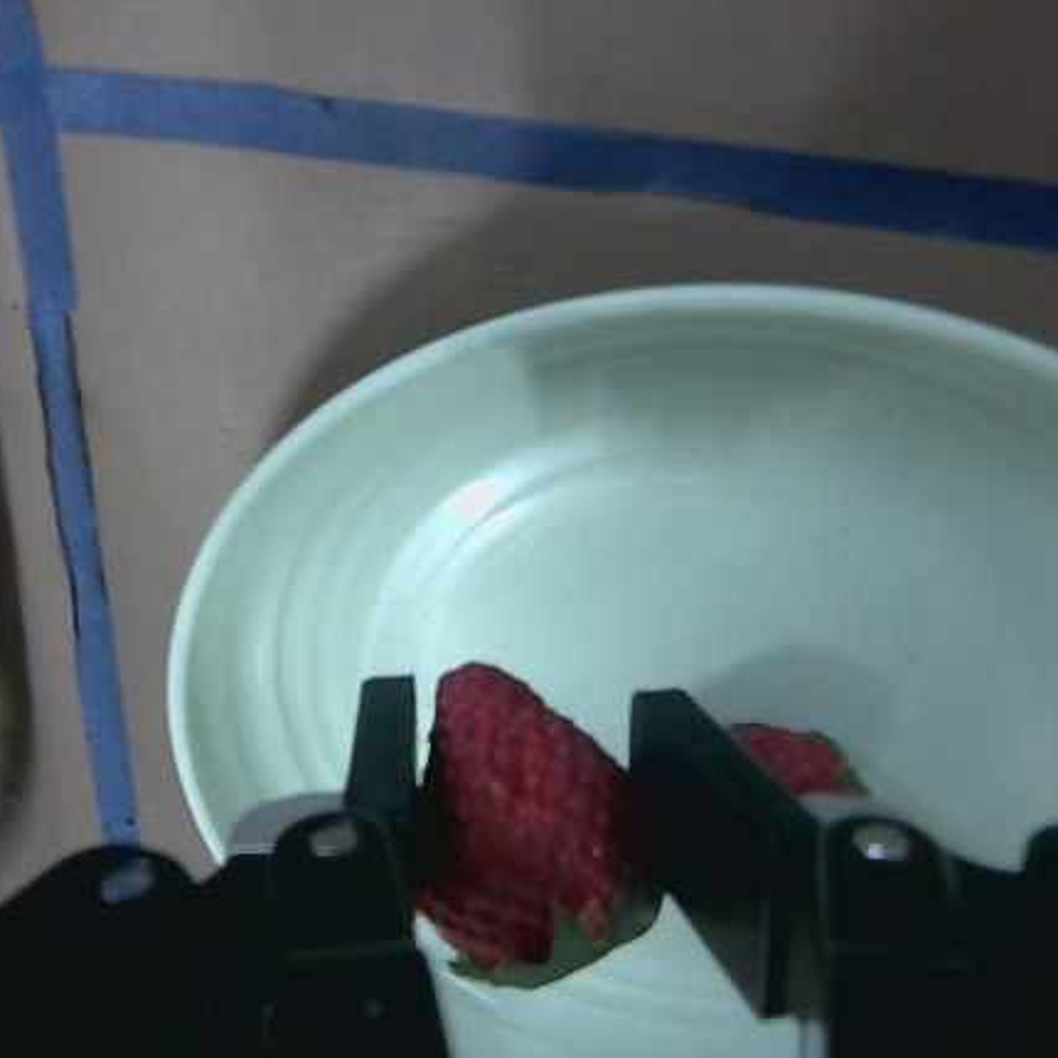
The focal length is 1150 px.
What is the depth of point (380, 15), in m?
0.165
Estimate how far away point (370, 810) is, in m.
0.117
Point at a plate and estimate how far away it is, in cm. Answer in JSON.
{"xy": [864, 517], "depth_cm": 18.1}
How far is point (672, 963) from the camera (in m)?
0.245
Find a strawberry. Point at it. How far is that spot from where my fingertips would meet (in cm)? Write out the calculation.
Where the fingertips would meet: pixel (537, 742), depth ≈ 15.9 cm
Strawberry: pixel (530, 837), depth ≈ 13.0 cm
Forward = object depth - fingertip depth = 13.0 - 15.9 = -2.9 cm
Right of the fingertips ≈ -0.3 cm
Down from the fingertips ≈ 0.4 cm
Distance = √(forward² + right² + down²) = √((-2.9)² + (-0.3)² + 0.4²) = 2.9 cm
